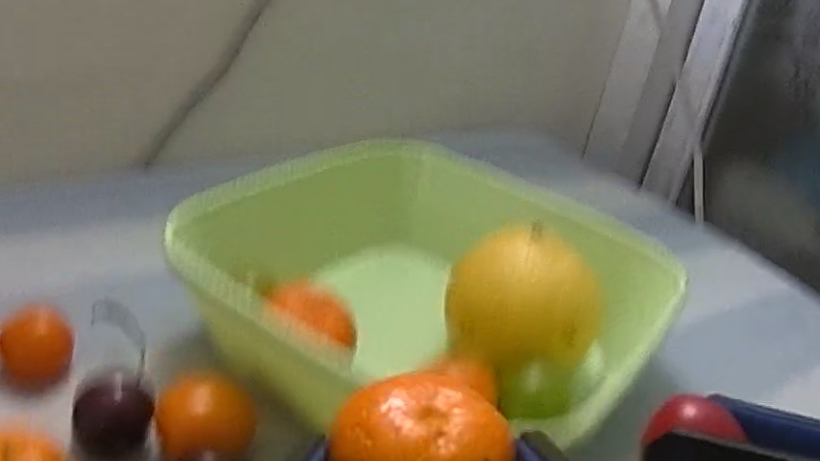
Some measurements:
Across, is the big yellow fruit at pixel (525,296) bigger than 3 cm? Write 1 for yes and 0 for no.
1
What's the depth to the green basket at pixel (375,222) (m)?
0.361 m
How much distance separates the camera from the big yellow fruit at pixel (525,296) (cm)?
26.5 cm
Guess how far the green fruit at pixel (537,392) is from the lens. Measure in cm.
25.9 cm
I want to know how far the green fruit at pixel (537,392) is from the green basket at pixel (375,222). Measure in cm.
14.1 cm
